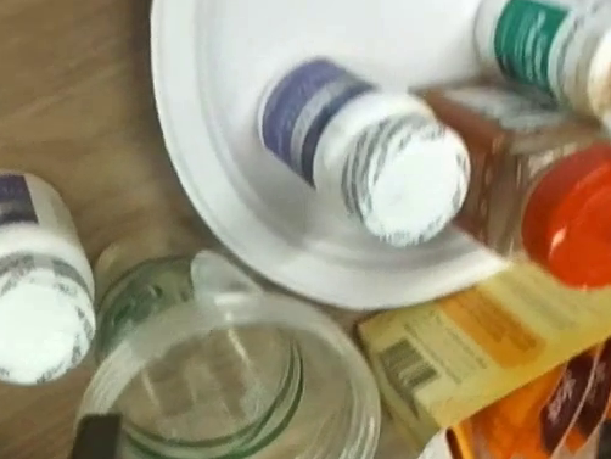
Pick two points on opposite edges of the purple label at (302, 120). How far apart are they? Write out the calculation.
Actual size ≈ 3.8 cm
Edges: (278, 159), (336, 66)
Size in pixels = √((336 − 278)² + (159 − 66)²) = 110 px
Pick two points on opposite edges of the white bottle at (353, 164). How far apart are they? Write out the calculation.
Actual size ≈ 4.3 cm
Edges: (327, 204), (401, 92)
Size in pixels = √((401 − 327)² + (204 − 92)²) = 134 px
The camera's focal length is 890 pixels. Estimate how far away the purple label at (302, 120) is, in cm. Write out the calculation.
Depth = focal length × actual size / size in pixels = 890 × 3.8 / 110 = 30.7 cm
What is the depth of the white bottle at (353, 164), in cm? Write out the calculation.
Depth = focal length × actual size / size in pixels = 890 × 4.3 / 134 = 28.6 cm
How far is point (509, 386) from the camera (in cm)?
34.2
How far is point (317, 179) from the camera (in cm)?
29.8
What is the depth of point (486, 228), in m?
0.311
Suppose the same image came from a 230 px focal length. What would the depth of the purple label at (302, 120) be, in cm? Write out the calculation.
Depth = focal length × actual size / size in pixels = 230 × 3.8 / 110 = 7.9 cm
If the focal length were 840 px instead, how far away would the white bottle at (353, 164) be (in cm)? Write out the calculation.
Depth = focal length × actual size / size in pixels = 840 × 4.3 / 134 = 27.0 cm
